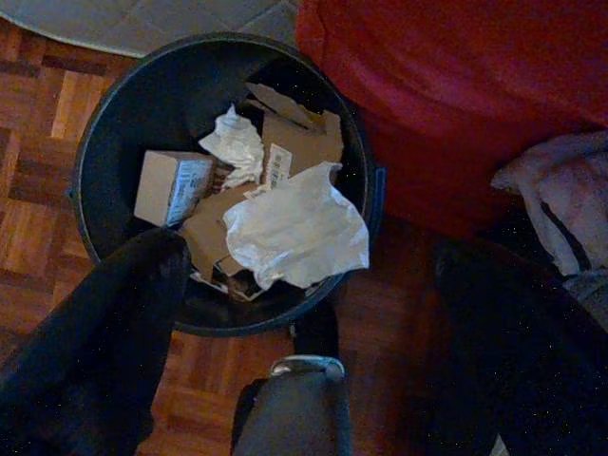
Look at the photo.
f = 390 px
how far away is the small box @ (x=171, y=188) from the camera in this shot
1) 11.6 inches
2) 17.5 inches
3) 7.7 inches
2
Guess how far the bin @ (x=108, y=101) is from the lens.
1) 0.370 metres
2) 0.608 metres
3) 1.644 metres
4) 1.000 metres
1
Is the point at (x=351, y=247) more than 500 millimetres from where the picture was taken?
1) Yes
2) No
2
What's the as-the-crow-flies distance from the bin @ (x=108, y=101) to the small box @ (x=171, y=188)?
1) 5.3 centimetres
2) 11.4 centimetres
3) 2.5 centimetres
2
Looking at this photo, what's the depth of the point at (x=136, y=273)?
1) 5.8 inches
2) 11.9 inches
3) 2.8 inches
3
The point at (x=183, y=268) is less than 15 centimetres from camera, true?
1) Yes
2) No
1
